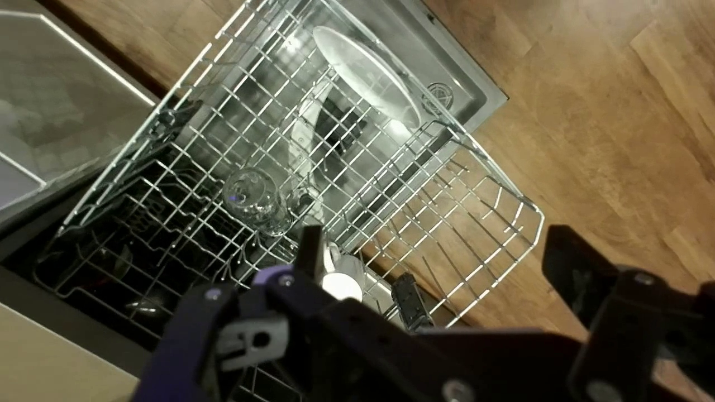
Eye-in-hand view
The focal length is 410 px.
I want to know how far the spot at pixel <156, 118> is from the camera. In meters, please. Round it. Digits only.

0.50

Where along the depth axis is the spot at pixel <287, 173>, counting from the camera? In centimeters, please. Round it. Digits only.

73

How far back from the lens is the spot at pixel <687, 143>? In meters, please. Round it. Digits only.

1.37

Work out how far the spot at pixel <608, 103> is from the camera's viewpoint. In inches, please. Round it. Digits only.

51

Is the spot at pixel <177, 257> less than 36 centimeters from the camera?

No.

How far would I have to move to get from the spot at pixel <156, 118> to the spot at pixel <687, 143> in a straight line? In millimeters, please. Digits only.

1598

